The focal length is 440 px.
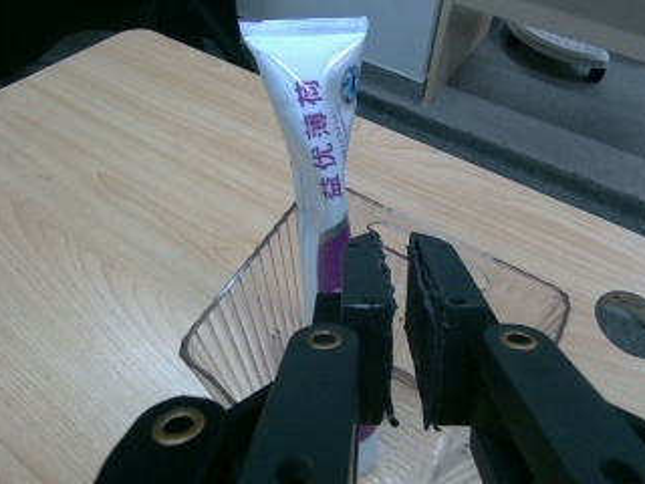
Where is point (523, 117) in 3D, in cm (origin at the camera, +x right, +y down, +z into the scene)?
(66.5, -41.1, 139.9)

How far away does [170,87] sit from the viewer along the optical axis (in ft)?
1.40

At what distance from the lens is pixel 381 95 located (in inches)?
57.24

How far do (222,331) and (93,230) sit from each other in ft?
0.66

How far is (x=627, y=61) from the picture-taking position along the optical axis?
1.65 metres

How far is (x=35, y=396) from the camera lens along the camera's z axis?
246 mm

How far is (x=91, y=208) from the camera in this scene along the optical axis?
0.33m

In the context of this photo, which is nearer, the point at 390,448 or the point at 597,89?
the point at 390,448

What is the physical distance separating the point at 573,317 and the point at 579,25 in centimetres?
110.1

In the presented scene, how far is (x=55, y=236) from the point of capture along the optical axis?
31.4 centimetres

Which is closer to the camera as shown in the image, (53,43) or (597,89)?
(53,43)

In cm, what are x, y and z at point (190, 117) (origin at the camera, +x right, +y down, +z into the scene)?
(-11.7, -11.0, 39.9)

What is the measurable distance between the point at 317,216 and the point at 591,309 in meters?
0.23

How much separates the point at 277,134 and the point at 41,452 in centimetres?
27.4

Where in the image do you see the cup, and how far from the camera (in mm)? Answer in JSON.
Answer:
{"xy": [234, 325], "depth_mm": 168}

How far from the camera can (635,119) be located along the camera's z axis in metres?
1.41

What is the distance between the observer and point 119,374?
0.831 ft

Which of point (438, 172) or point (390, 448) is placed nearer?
point (390, 448)
